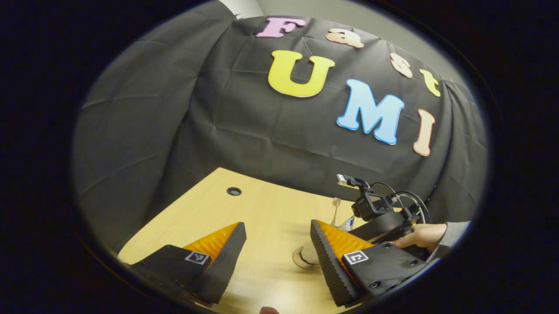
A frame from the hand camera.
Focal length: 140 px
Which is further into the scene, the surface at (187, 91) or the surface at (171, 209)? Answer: surface at (187, 91)
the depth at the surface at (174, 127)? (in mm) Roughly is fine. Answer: 693
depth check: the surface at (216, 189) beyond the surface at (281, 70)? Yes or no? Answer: no
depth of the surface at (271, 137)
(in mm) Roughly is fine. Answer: 782
